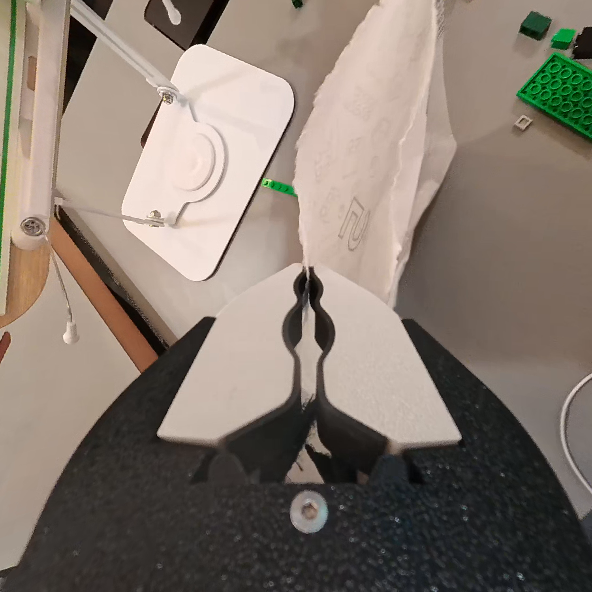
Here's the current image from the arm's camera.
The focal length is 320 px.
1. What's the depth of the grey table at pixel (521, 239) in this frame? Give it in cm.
Somewhere near 22.7 centimeters.
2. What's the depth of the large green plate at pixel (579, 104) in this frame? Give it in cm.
Somewhere near 20.8 centimeters.
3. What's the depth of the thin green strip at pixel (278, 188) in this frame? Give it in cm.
Somewhere near 30.8 centimeters.
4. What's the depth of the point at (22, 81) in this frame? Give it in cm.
Somewhere near 19.3 centimeters.
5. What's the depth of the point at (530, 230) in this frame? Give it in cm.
Somewhere near 22.5 centimeters.
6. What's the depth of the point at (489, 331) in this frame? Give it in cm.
Somewhere near 23.8 centimeters.
